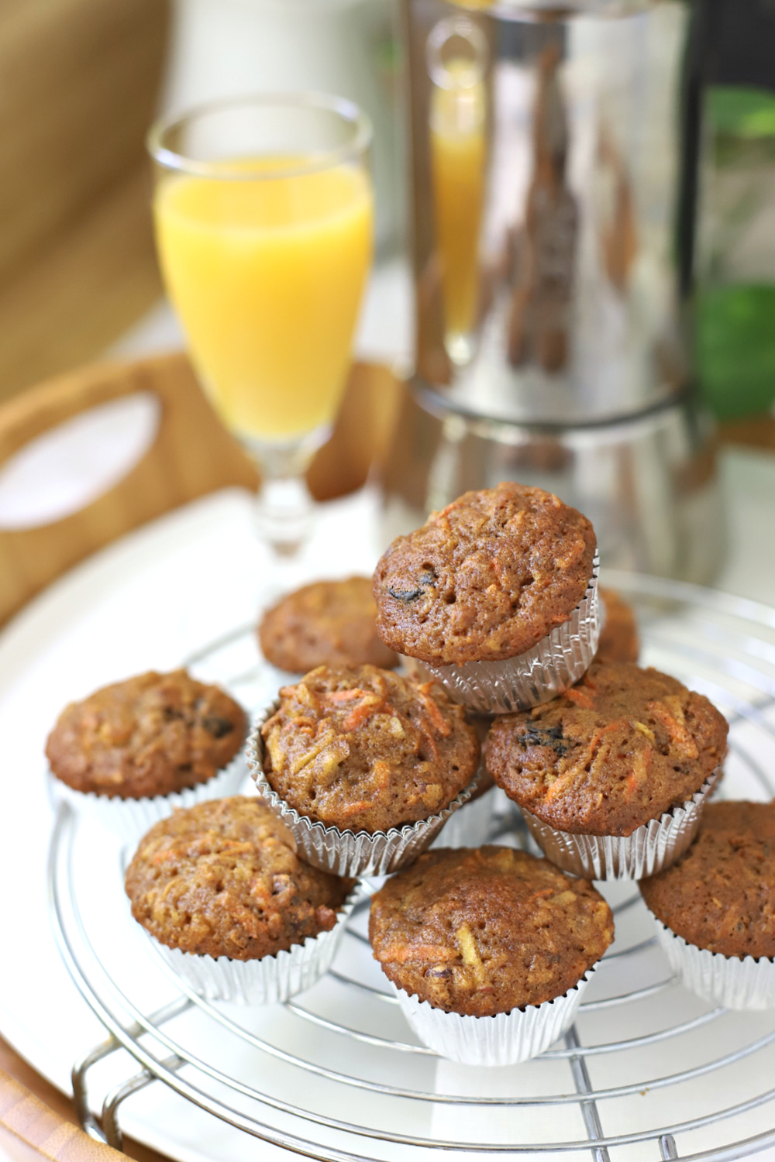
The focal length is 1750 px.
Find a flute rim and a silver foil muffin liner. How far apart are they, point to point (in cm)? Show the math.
Flute rim: at (260, 101), depth ≈ 58.4 cm
Silver foil muffin liner: at (348, 843), depth ≈ 41.8 cm
Difference across the image ≈ 22.5 cm
Depth difference = 58.4 - 41.8 = 16.6 cm
Straight-line distance = √(difference across the image² + depth difference²) = √(22.5² + 16.6²) = 28.0 cm
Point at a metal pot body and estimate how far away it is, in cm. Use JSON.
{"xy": [577, 467], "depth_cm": 55.4}
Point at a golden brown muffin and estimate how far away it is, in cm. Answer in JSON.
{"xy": [487, 929], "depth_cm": 41.1}
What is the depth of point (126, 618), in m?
0.591
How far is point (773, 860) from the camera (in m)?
0.426
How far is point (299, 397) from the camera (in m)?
0.585
